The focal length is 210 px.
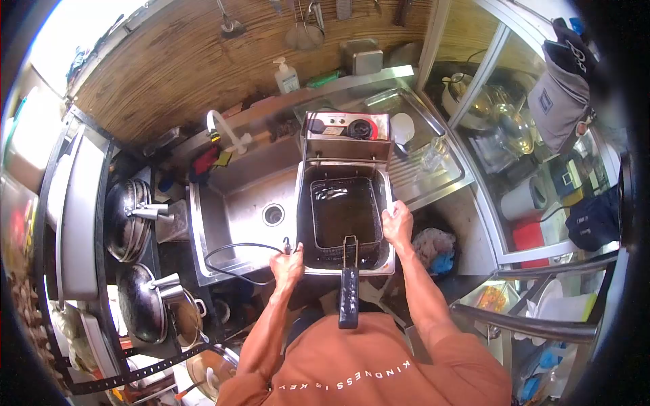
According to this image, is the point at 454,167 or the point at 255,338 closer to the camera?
the point at 255,338

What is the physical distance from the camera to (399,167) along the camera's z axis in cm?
74.7

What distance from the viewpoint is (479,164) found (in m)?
0.714

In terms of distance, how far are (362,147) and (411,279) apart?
40.5 centimetres

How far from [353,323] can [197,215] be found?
2.430 ft

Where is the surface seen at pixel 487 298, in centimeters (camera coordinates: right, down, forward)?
(65.4, 37.4, 52.1)

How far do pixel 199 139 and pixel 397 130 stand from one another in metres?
0.847

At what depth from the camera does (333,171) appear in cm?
61.5

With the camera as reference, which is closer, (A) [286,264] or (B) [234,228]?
(A) [286,264]

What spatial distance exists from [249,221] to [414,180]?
0.794 m

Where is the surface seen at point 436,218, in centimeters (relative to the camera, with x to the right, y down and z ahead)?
(76.1, 11.1, 115.6)

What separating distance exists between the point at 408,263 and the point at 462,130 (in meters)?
0.762

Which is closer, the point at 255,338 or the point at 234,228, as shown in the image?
the point at 255,338

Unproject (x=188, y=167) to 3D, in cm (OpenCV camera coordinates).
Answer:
(-58.9, -15.1, 82.6)

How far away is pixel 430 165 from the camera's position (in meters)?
0.693

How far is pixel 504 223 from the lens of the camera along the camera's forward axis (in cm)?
63.2

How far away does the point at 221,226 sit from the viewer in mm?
1000

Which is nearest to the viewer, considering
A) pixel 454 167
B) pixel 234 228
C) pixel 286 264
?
pixel 286 264

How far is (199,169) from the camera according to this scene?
2.731 feet

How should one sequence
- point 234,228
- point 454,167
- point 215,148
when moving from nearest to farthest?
point 454,167 < point 215,148 < point 234,228

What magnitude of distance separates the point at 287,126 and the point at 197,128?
41.6 centimetres

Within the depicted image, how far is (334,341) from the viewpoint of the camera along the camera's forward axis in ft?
1.094

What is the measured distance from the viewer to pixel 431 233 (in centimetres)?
115.1
